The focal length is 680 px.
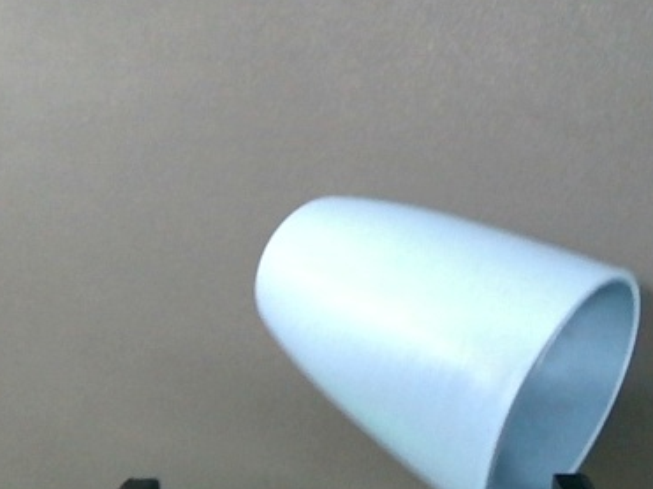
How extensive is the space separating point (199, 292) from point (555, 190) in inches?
7.06

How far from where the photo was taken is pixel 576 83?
0.213 meters

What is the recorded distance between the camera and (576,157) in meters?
0.213

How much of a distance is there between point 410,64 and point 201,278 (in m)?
0.144

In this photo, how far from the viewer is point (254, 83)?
0.998 ft

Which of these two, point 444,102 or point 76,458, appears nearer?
point 444,102

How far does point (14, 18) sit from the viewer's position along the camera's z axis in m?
0.428

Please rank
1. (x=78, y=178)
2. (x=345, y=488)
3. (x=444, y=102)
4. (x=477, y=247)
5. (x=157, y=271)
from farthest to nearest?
(x=78, y=178)
(x=157, y=271)
(x=345, y=488)
(x=444, y=102)
(x=477, y=247)

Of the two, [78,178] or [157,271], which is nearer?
[157,271]

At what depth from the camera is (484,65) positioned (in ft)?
0.767

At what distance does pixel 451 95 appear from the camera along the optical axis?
9.54 inches

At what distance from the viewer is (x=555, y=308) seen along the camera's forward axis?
5.92 inches

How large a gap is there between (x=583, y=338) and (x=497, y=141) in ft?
0.250

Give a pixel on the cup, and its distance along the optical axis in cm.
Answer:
[442, 352], 16.0 cm

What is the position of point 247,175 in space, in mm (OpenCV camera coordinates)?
(-34, -31, 308)

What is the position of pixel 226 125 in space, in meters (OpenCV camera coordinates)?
(-0.044, -0.053, 0.316)

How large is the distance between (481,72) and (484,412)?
5.17 inches

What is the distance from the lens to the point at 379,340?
173 mm
